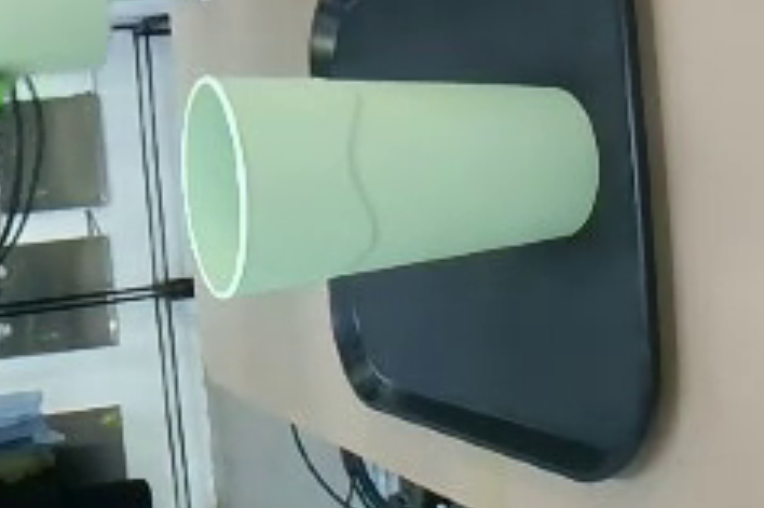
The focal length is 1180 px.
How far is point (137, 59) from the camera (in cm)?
422.8
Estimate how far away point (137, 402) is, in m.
4.300
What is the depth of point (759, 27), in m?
0.377
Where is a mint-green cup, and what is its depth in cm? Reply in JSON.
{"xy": [318, 182], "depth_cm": 42.6}
